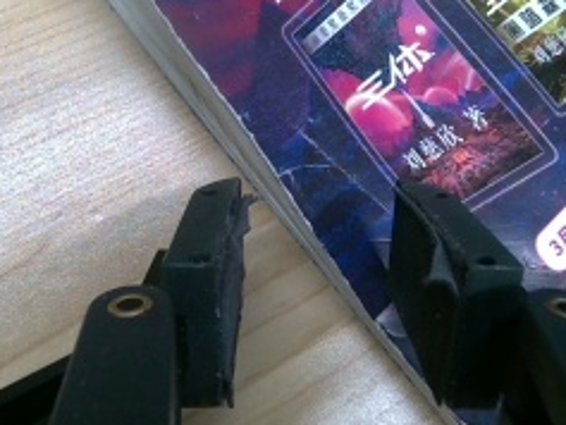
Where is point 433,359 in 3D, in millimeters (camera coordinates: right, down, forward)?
(23, 22, 80)

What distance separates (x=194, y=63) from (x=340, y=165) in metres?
0.041

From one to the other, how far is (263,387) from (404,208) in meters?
0.047

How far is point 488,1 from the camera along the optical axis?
121 millimetres

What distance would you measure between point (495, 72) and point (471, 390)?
2.86 inches

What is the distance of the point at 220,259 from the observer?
7.4 cm

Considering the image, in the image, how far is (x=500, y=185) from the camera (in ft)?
0.356

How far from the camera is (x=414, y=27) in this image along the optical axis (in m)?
0.113

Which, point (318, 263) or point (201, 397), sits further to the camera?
point (318, 263)

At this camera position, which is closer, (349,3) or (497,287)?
(497,287)

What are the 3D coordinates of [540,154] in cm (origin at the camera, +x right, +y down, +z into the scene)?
(5.6, -1.3, 11.4)

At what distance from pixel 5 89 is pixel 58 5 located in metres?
0.023

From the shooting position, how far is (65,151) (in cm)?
10.7

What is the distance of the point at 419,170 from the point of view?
0.341 ft

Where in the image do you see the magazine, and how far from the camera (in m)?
(476, 63), 0.116 m

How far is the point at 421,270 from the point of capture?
0.084 meters

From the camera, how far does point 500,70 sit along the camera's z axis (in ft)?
0.384

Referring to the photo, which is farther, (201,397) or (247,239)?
(247,239)
